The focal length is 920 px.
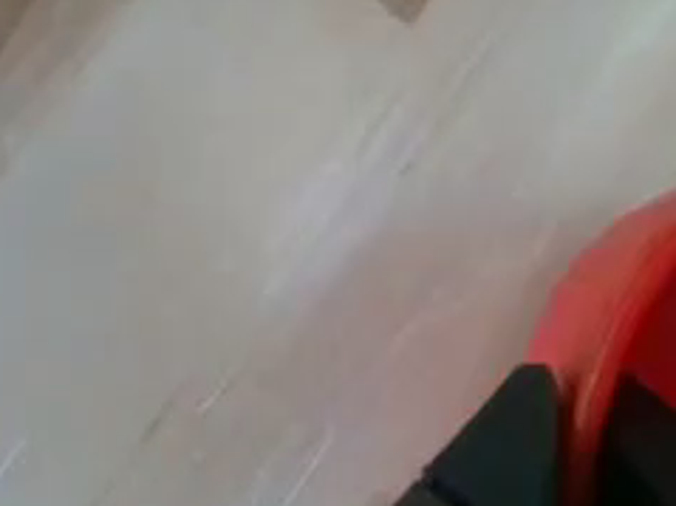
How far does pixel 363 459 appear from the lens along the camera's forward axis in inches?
7.08

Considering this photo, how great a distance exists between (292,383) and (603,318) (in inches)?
3.76

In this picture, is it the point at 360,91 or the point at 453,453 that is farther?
the point at 360,91

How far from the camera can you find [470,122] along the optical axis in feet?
0.609

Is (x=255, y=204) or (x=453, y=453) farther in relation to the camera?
(x=255, y=204)

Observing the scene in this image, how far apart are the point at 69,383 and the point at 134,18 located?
67 mm

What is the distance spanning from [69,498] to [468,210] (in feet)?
0.299

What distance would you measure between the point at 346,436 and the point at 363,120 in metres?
0.062

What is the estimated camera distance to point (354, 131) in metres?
0.182

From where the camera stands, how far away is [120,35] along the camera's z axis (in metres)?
0.176

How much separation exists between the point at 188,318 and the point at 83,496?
3.6cm

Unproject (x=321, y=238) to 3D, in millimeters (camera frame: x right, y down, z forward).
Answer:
(-3, -3, 180)

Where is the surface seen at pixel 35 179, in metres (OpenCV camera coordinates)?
(-0.053, -0.013, 0.173)

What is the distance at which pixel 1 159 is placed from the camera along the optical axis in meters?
0.172

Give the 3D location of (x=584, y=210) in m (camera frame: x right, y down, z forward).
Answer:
(0.052, -0.009, 0.189)

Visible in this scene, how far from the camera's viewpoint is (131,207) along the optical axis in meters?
0.175

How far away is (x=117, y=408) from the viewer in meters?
0.173

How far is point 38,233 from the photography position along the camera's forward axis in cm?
17.2

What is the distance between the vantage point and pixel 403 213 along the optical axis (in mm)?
183

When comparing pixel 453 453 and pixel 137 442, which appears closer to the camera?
pixel 453 453
